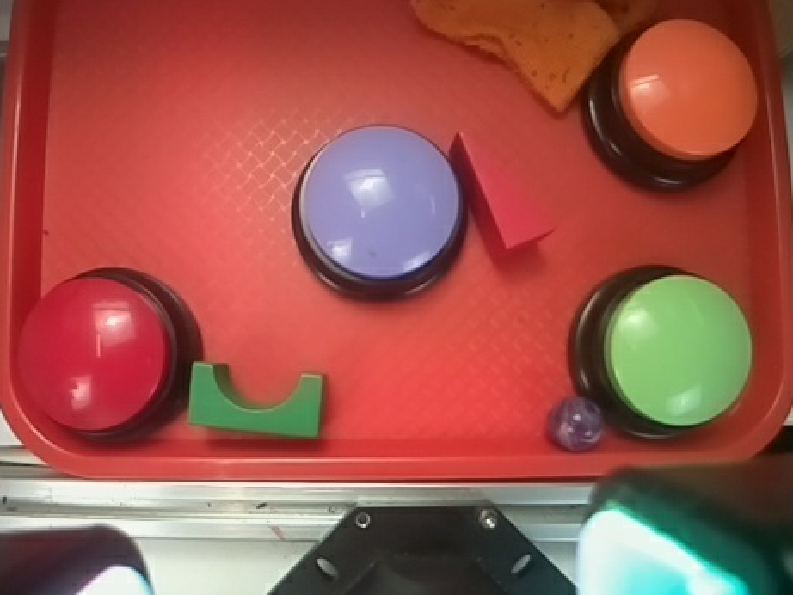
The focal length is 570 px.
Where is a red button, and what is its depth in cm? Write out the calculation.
Location: (95, 353)
Edge pixels: (40, 408), (148, 300)
Span in pixels = sqrt((148 - 40)^2 + (408 - 300)^2) = 153 px
True span: about 7.0 cm
Depth = focal length * true span / span in pixels = 570 * 7.0 / 153 = 26.1 cm
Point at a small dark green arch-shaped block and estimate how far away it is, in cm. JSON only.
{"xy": [217, 408], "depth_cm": 25.8}
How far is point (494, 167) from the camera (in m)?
0.26
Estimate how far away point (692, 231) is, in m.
0.29
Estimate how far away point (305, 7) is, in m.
0.29
